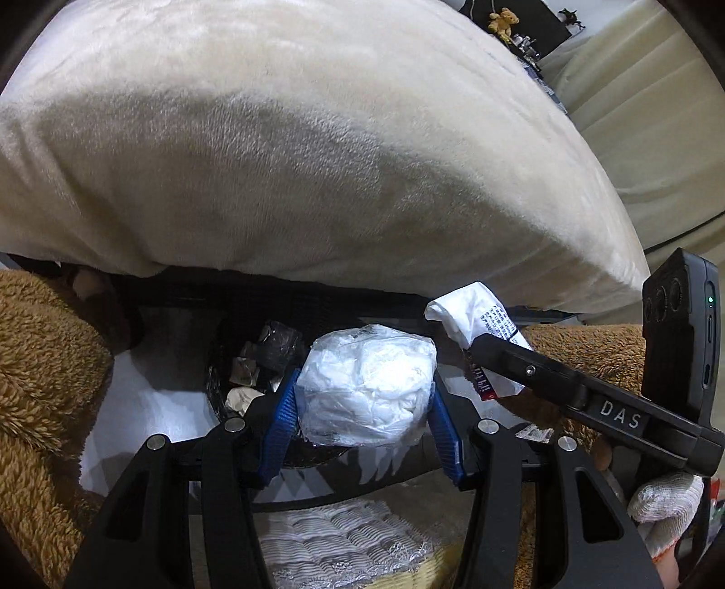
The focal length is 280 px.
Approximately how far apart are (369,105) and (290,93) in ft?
0.110

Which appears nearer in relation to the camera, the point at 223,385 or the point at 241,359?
the point at 223,385

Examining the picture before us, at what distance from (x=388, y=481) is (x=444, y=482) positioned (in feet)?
0.697

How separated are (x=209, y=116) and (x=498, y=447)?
0.471ft

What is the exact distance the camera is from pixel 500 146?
0.452 ft

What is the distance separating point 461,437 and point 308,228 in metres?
0.124

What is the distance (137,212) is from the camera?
0.332 feet

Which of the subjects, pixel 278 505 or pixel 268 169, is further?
pixel 278 505

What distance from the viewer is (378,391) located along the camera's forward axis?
0.289 ft

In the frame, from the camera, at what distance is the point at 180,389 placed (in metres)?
0.383

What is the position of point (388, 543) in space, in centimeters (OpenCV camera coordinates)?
(2.6, 26.0, 21.8)

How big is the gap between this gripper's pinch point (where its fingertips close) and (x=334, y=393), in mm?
43

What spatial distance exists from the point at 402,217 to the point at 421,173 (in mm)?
29

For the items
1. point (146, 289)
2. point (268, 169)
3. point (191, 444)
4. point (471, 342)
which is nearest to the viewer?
point (191, 444)

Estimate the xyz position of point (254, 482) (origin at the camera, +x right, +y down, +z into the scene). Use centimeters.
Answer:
(-2.8, 4.6, 5.7)

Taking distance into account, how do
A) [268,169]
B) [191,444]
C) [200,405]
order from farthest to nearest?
[200,405]
[268,169]
[191,444]

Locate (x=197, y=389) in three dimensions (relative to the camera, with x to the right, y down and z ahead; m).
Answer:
(-0.281, 0.147, 0.397)

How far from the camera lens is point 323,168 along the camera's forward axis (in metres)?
0.107

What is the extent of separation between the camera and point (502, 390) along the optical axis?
0.146 meters

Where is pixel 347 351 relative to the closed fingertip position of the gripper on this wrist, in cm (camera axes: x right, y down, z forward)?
(-0.6, -1.7, -3.0)

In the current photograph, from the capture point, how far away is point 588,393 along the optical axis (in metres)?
0.080

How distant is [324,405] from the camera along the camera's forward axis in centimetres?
9.2

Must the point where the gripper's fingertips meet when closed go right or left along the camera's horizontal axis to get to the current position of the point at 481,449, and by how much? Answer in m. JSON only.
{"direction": "right", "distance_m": 0.035}

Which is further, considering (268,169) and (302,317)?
(302,317)

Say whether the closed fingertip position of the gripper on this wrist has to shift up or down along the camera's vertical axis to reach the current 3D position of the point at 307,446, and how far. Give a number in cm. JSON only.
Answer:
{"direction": "down", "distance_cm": 17.8}

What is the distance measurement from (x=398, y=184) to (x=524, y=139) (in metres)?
0.136

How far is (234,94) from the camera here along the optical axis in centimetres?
7.1
